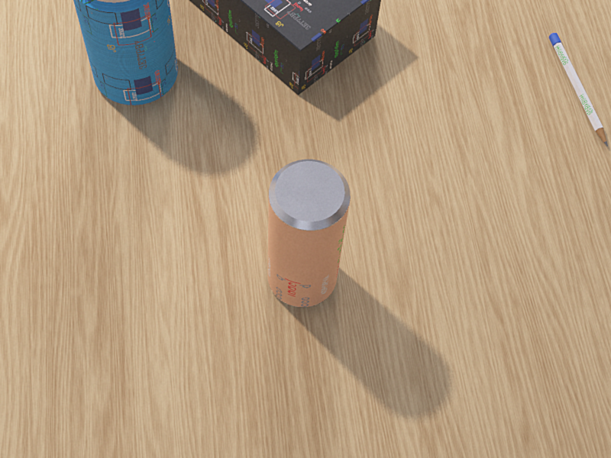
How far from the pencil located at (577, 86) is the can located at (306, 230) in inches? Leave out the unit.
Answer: 13.4
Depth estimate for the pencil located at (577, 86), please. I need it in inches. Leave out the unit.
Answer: 32.0
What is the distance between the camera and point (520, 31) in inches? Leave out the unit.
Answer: 33.4
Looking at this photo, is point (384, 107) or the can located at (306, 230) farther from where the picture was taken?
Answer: point (384, 107)
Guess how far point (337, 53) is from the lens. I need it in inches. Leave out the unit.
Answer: 31.8
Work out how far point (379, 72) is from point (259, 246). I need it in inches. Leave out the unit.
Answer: 7.8
